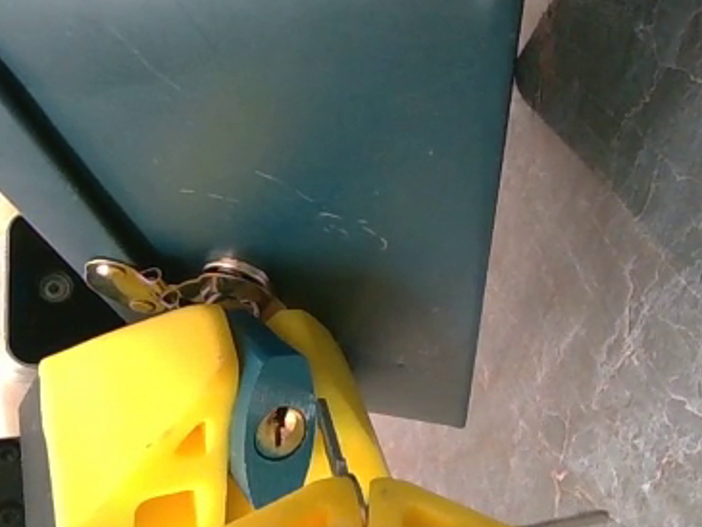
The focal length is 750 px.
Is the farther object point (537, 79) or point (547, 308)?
point (547, 308)

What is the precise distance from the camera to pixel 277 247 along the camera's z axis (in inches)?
4.73

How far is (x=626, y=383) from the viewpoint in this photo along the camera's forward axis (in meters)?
0.213

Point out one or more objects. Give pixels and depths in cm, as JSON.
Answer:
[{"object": "small metal hasp", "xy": [229, 283], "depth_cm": 13.1}, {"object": "key", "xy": [331, 452], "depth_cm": 12.3}]

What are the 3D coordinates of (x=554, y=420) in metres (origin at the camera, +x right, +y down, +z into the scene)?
(0.073, 0.056, 0.268)

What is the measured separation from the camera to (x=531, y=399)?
0.936 ft

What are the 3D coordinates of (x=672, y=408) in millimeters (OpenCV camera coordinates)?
(82, 37, 191)

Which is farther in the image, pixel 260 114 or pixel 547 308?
pixel 547 308

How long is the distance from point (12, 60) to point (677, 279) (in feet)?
0.499

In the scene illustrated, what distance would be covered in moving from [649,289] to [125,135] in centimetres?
14.3

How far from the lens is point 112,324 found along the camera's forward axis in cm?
19.9

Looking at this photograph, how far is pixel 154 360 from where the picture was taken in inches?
4.65

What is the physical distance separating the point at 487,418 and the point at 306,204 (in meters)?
0.258

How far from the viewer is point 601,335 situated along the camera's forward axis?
0.729ft

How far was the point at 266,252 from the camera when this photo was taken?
12.3 cm

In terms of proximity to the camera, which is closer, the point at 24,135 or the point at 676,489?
the point at 24,135

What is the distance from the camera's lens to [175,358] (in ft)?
0.384

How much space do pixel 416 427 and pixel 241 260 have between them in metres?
0.383
